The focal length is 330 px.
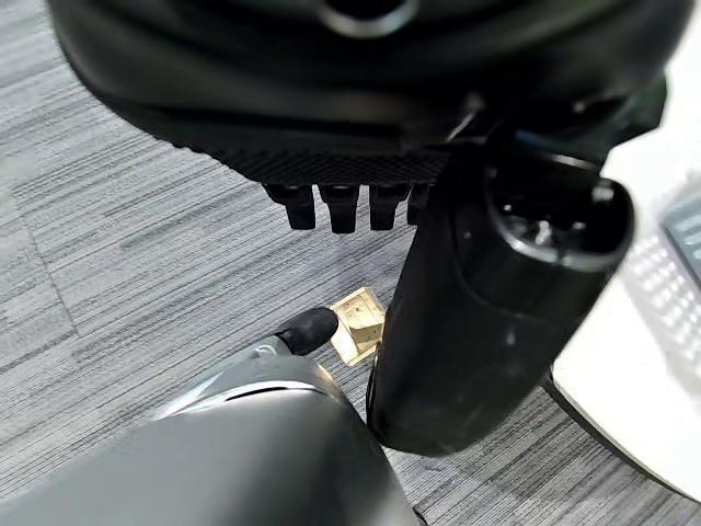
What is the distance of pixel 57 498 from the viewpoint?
7.8 cm

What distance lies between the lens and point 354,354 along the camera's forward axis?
0.610 metres

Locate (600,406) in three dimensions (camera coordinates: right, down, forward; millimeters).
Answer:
(186, 103, 265)

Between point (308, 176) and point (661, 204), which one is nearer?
point (308, 176)

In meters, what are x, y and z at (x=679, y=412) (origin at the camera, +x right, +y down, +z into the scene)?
(0.255, 0.111, 0.269)

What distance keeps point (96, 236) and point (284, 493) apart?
714mm

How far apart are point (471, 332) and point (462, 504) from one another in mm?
663

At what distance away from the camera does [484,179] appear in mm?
54

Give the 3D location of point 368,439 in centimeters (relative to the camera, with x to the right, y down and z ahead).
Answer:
(0.1, 5.1, 10.3)

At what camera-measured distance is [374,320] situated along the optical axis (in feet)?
2.057

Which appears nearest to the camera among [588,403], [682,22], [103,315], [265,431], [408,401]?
[682,22]

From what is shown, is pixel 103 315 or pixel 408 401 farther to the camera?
pixel 103 315

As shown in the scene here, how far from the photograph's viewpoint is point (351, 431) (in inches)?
4.12

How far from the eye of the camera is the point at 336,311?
622mm

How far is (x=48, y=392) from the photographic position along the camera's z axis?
547 mm

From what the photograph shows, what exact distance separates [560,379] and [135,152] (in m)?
0.780

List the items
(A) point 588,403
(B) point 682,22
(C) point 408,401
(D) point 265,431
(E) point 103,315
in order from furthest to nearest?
1. (E) point 103,315
2. (A) point 588,403
3. (D) point 265,431
4. (C) point 408,401
5. (B) point 682,22

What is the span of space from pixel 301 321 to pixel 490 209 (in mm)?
578

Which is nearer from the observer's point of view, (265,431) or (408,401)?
(408,401)

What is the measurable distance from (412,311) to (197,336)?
61.6 cm

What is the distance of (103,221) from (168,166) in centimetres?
15.4

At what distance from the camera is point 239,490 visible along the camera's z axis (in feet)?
0.263

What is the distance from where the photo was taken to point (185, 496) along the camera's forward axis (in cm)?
7.8
